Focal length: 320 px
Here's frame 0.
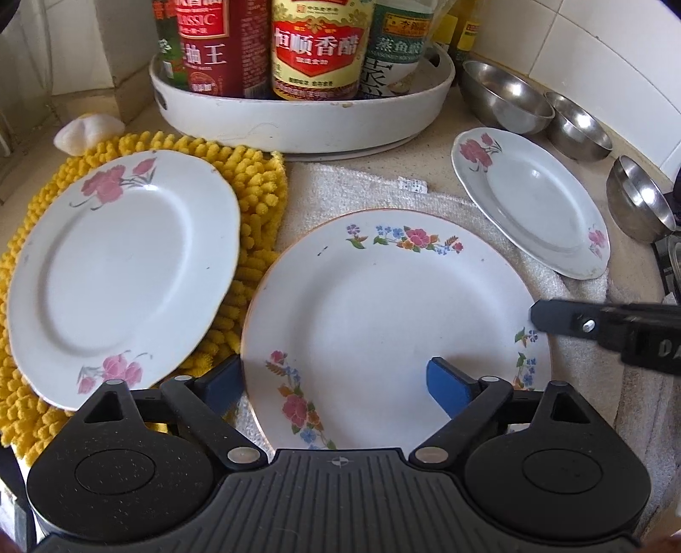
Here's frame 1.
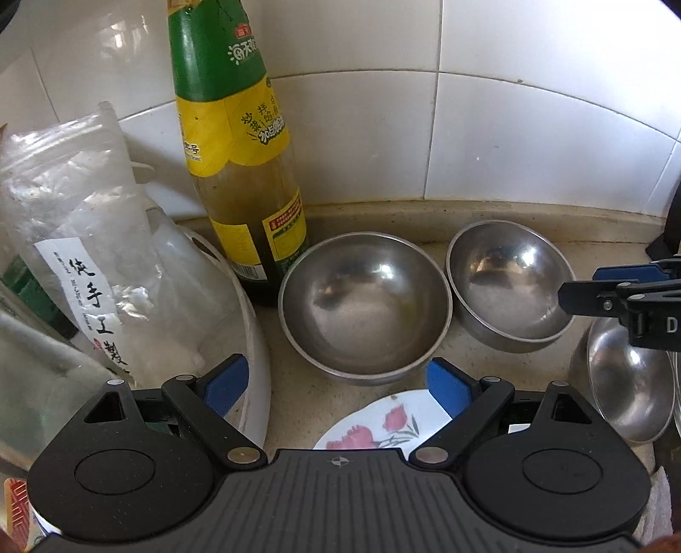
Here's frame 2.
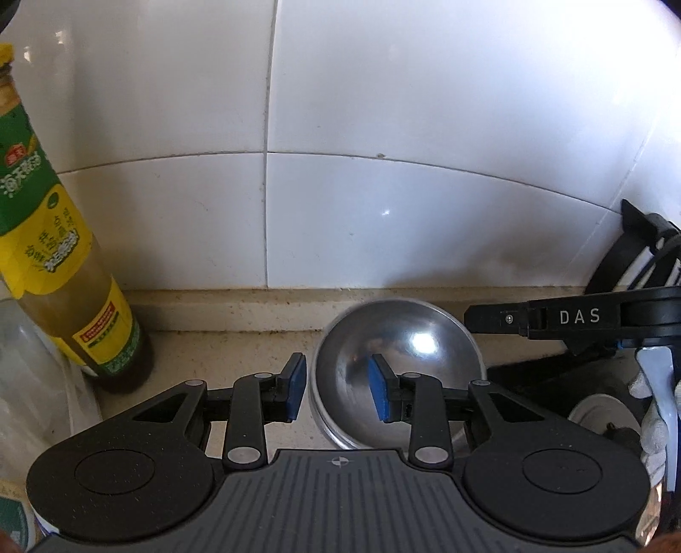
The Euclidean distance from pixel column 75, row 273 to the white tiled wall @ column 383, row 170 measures 0.20 m.
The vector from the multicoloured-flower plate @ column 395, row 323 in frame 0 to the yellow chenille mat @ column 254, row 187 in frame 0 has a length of 0.12 m.
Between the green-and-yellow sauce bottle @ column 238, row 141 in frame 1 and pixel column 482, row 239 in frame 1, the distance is 0.20 m.
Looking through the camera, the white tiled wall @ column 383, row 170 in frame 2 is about 0.19 m away.
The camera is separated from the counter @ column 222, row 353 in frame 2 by 0.27 m.
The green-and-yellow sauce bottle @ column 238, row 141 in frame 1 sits 0.15 m from the camera.
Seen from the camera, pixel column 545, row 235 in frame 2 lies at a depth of 0.26 m.
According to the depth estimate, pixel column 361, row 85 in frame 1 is 0.20 m from the camera.
